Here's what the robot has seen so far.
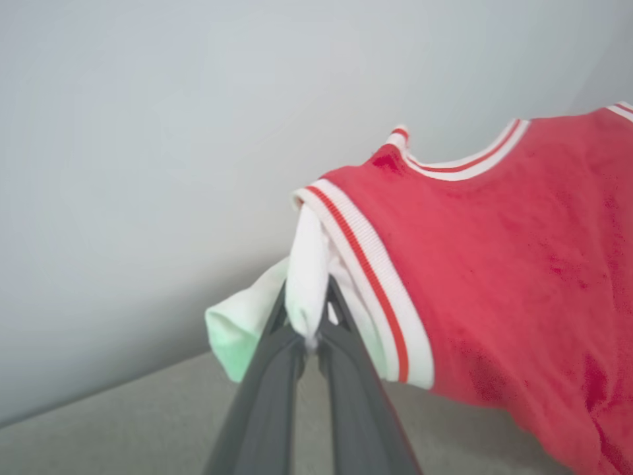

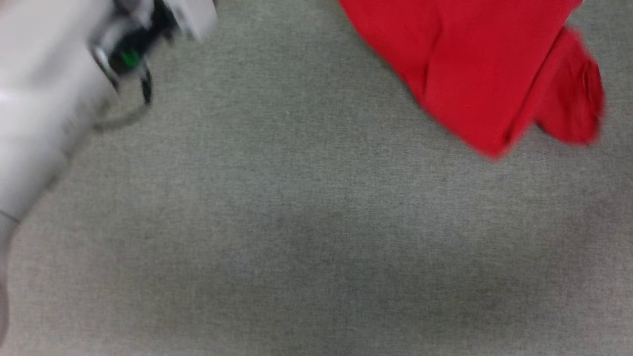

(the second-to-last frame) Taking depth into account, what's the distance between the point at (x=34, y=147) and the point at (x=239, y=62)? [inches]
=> 5.8 in
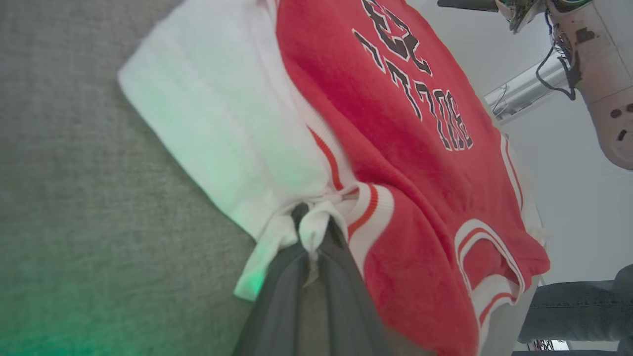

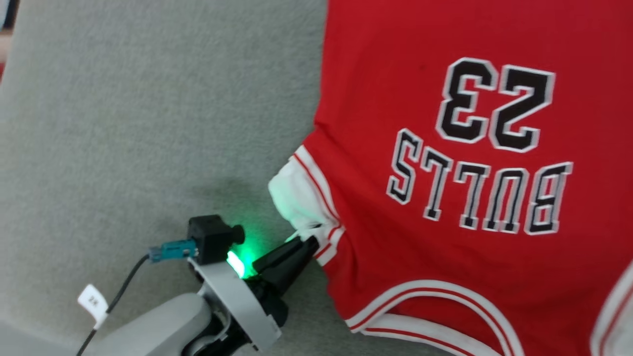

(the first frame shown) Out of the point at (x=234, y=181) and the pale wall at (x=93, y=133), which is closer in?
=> The pale wall at (x=93, y=133)
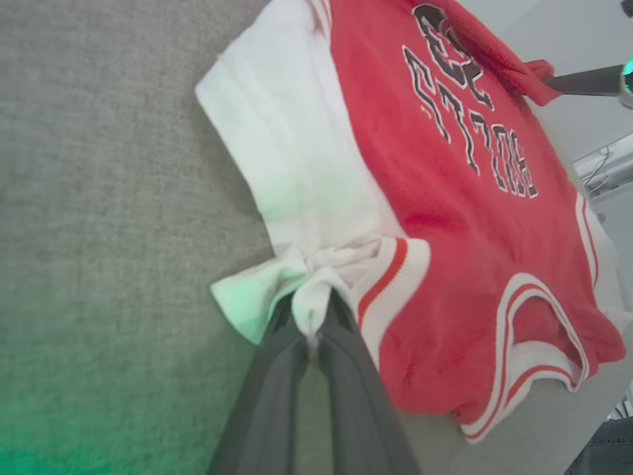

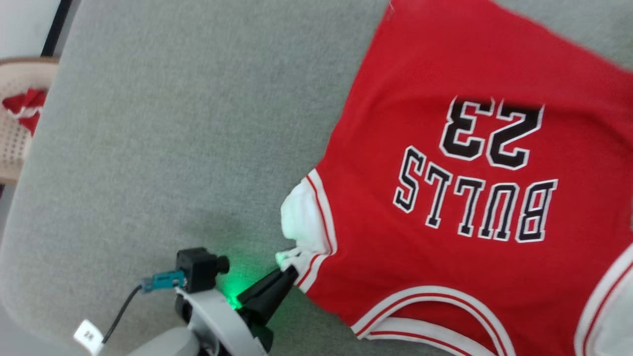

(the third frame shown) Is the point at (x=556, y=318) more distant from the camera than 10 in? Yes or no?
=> Yes
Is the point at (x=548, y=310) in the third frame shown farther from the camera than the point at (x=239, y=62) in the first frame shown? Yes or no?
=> Yes
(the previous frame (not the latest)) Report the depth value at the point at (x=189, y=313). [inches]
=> 3.4 in
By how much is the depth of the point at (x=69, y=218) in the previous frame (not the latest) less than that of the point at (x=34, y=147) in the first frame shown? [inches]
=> 5.2 in
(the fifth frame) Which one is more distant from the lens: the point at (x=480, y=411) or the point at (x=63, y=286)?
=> The point at (x=480, y=411)
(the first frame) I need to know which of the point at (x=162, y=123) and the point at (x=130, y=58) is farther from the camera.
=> The point at (x=162, y=123)
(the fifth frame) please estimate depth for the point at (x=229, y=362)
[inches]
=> 3.5 in
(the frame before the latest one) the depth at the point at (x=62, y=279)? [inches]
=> 2.8 in
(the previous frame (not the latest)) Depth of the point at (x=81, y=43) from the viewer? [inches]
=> 3.3 in
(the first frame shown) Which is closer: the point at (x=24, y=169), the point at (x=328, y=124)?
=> The point at (x=24, y=169)
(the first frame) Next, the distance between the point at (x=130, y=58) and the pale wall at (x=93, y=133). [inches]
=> 2.3 in
